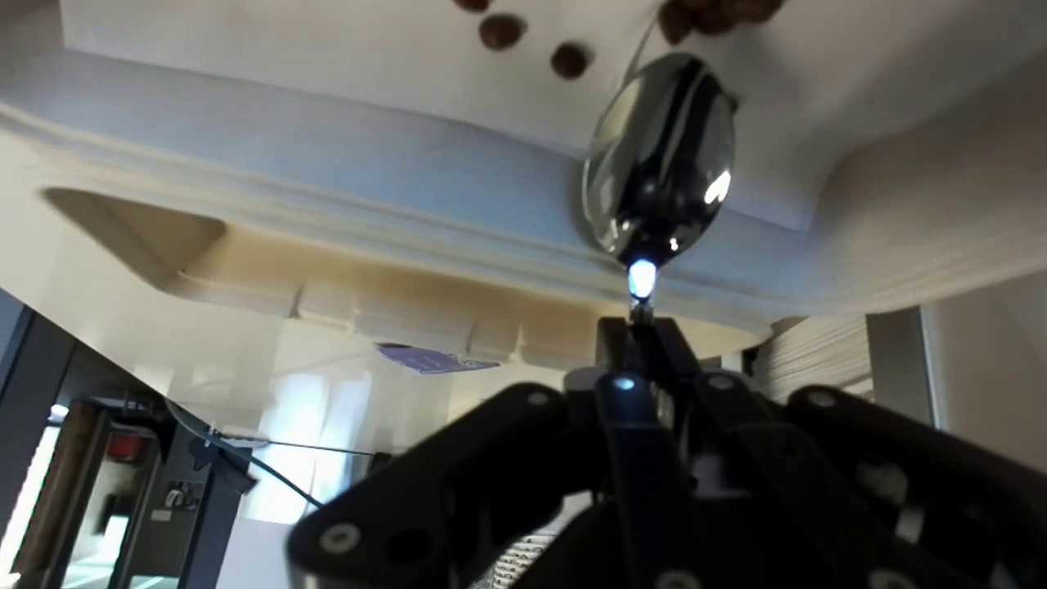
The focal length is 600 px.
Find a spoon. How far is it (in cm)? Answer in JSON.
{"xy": [661, 155], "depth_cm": 13.9}
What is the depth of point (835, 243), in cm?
16.9
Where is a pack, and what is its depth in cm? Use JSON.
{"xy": [360, 135], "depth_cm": 15.4}
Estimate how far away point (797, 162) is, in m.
0.165
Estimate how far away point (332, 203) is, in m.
0.152
